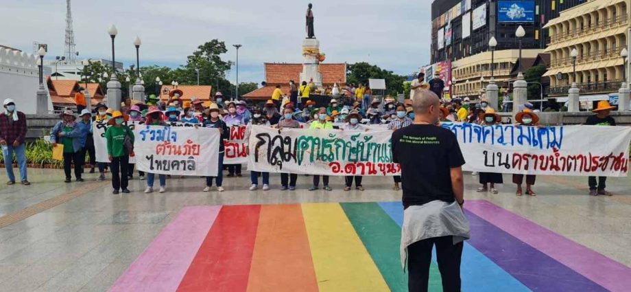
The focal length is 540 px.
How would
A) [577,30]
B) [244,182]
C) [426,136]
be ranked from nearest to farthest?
[426,136]
[244,182]
[577,30]

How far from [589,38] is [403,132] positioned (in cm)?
6736

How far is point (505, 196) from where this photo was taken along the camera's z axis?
1082cm

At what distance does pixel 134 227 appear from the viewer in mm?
8242

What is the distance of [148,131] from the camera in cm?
1174

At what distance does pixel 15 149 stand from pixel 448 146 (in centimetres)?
1174

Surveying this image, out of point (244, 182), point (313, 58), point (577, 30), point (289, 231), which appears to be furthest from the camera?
point (577, 30)

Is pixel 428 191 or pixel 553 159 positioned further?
pixel 553 159

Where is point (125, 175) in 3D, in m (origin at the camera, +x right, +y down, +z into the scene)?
(-4.00, 0.62, 11.31)

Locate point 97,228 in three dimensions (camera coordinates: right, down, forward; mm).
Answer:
(-3327, 1254, 8195)

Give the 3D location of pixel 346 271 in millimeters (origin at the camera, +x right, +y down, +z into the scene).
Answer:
(349, 1397, 6023)

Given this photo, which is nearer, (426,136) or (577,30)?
(426,136)

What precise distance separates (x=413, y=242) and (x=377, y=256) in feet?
8.27

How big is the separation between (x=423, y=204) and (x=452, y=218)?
0.24 meters

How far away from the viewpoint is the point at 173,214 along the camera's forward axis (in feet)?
30.2

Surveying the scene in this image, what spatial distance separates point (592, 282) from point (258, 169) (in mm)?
7444

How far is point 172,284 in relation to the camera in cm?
562

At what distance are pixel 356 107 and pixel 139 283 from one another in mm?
13817

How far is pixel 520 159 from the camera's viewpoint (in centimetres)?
1120

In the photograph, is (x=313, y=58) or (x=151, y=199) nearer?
(x=151, y=199)

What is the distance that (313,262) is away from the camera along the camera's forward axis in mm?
6332

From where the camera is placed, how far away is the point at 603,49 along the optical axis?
60.3 metres

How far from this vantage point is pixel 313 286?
5.53 meters
